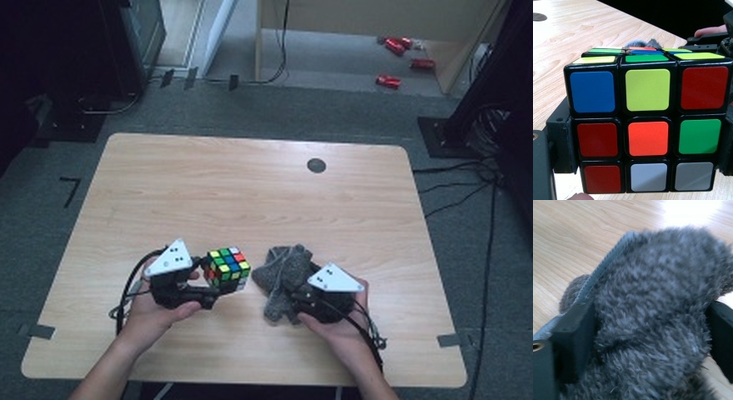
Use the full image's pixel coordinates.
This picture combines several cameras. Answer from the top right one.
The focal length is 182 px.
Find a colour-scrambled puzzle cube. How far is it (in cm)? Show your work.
Location: (647, 125)
Edge pixels: (571, 120), (724, 120)
Apparent size = 724 − 571 = 153 px
Actual size ≈ 6.2 cm
Distance from the camera = focal length × actual size ÷ apparent size = 182 × 6.2 ÷ 153 = 7.4 cm
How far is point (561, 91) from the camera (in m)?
0.253
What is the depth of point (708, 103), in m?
0.071
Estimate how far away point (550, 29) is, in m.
0.375
